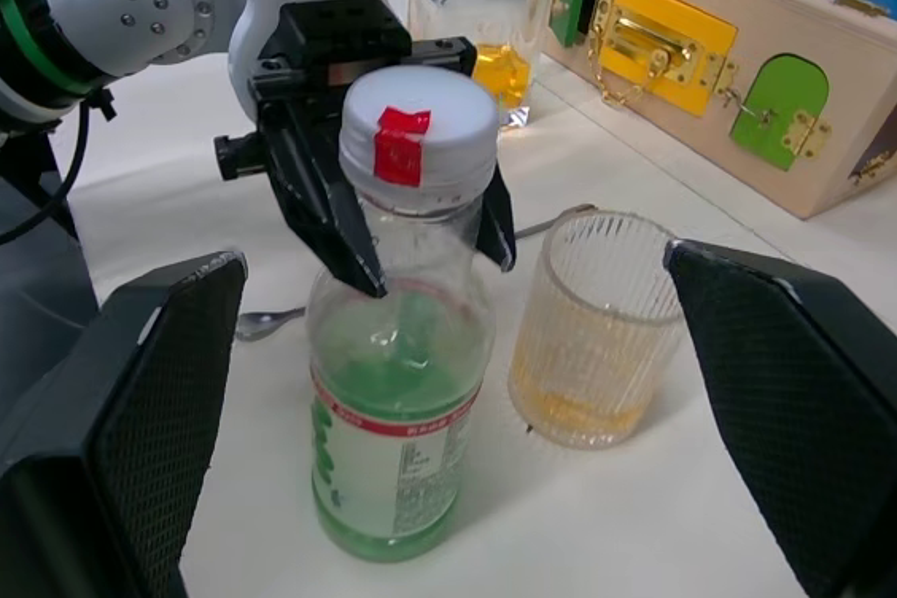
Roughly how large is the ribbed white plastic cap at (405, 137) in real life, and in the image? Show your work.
Physical size ≈ 3.7 cm
Edge pixels: (341, 133), (496, 144)
Apparent size = √((496 - 341)² + (144 - 133)²) = 155 px
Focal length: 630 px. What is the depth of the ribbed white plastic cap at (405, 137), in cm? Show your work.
Distance = focal length × physical size / apparent size = 630 × 3.7 / 155 = 15.0 cm
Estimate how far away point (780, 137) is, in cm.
42.6
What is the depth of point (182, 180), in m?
0.430
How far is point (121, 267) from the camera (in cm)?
36.3
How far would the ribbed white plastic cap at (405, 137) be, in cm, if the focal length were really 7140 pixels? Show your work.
Distance = focal length × physical size / apparent size = 7140 × 3.7 / 155 = 170.4 cm
